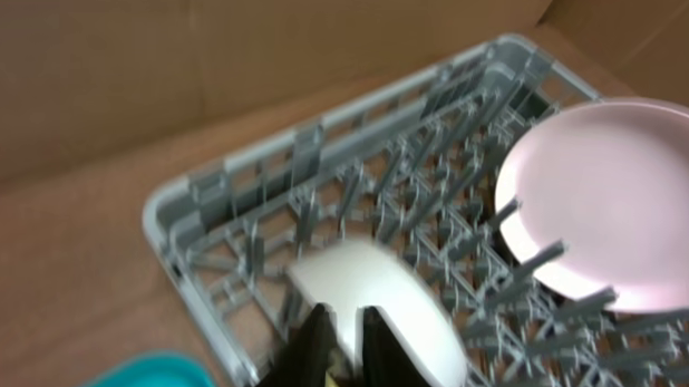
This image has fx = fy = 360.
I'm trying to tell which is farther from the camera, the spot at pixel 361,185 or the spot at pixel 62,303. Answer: The spot at pixel 361,185 lies farther out.
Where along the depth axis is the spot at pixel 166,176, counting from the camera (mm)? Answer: I'd estimate 384 mm.
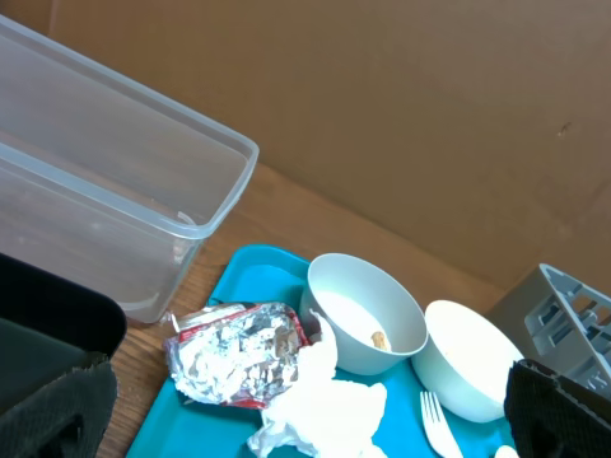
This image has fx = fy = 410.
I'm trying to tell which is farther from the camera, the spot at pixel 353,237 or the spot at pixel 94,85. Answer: The spot at pixel 353,237 lies farther out.
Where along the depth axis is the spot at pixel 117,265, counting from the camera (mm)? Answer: I'd estimate 261 mm.
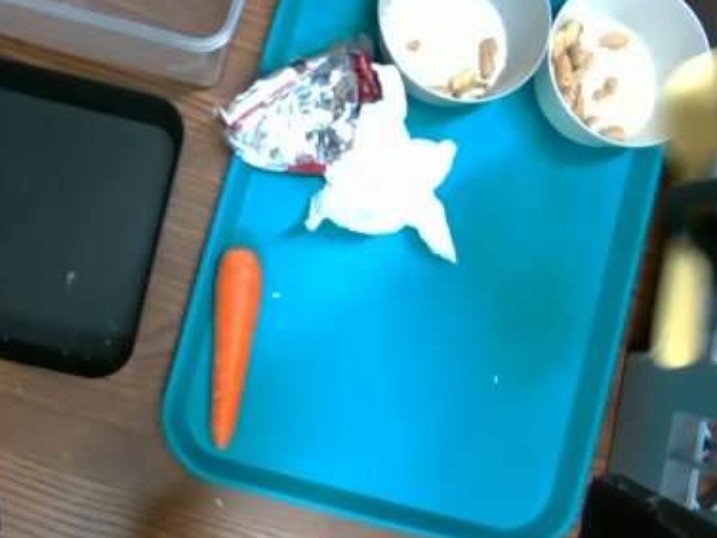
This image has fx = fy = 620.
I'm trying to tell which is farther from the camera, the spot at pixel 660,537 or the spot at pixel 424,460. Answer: The spot at pixel 424,460 lies farther out.
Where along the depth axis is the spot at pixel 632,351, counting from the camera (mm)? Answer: I'd estimate 485 mm.
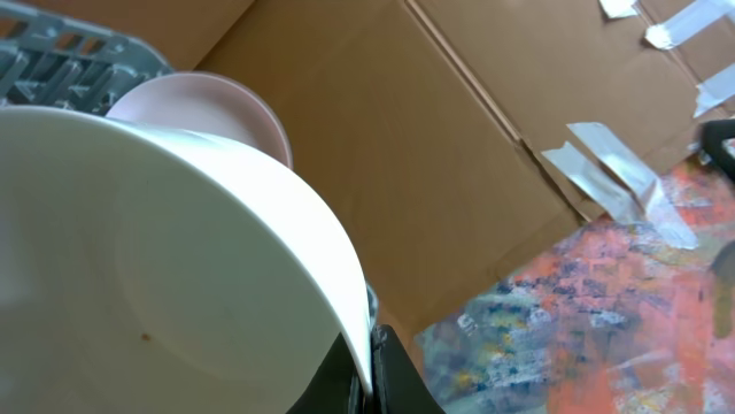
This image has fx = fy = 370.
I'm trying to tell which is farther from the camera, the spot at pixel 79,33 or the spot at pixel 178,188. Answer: The spot at pixel 79,33 lies farther out.
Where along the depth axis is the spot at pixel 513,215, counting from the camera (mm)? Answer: I'd estimate 774 mm.
